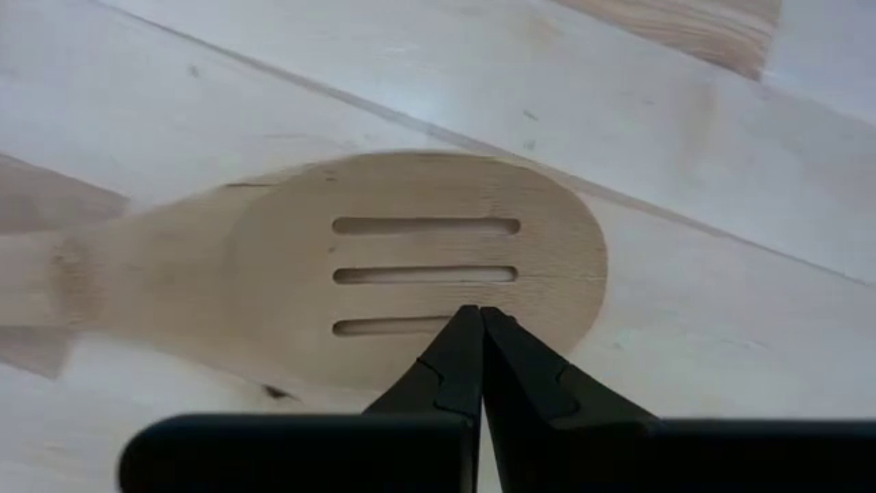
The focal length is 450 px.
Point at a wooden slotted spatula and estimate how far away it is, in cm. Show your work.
Location: (293, 278)
Edges: (95, 329), (597, 224)
Apparent span = √((597 − 95)² + (329 − 224)²) = 513 px
True span ≈ 12.2 cm
Distance = focal length × true span ÷ apparent span = 450 × 12.2 ÷ 513 = 10.7 cm
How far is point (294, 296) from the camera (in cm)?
10.7
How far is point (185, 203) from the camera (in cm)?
10.4
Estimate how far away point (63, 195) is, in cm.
10.1
